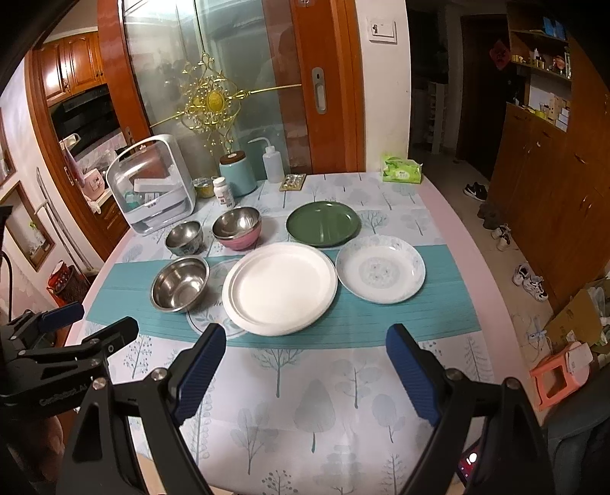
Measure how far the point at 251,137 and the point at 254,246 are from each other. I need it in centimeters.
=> about 44.0cm
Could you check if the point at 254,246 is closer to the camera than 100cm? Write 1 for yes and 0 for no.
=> 1
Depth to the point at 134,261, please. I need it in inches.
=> about 22.9in
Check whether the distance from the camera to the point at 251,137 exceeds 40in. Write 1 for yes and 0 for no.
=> 0
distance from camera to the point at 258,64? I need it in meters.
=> about 0.528m
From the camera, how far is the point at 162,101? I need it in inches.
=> about 22.8in
